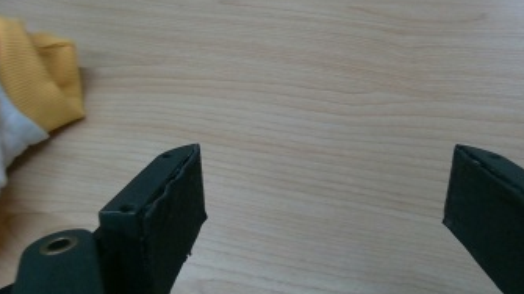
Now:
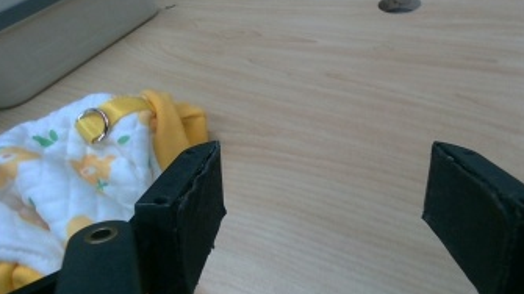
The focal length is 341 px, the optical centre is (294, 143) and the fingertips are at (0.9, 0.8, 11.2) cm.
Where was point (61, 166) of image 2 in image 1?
out of view
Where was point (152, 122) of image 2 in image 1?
out of view
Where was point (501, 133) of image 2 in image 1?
[389, 35]
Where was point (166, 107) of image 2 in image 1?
[13, 32]
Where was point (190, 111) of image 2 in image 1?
[52, 41]
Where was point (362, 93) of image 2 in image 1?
[254, 15]
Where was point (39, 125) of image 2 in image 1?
out of view
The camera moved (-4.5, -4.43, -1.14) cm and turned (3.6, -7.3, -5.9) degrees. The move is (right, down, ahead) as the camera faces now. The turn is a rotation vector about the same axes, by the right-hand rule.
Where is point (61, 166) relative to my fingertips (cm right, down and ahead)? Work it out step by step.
Same point in image 1: out of view, so can't triangulate
Estimated depth ~ 18.5 cm
Right of the camera ~ -12.8 cm
Down from the camera ~ 1.3 cm
From the fingertips = (right, down, depth) - fingertips = (-12.8, 1.3, 18.5) - (0.9, 0.8, 11.2) = (-13.7, 0.5, 7.3) cm
Between the fingers? no
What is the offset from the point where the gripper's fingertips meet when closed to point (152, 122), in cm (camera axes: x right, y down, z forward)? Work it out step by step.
Same point in image 1: out of view, so can't triangulate
Estimated depth ~ 22.6 cm
Right of the camera = (x - centre x) * depth / focal length = (152 - 294) * 22.6 / 341 = -9.4 cm
Down from the camera = (y - centre y) * depth / focal length = (122 - 143) * 22.6 / 341 = -1.4 cm
From the fingertips = (right, down, depth) - fingertips = (-9.4, -1.4, 22.6) - (0.9, 0.8, 11.2) = (-10.3, -2.2, 11.4) cm
Between the fingers? no
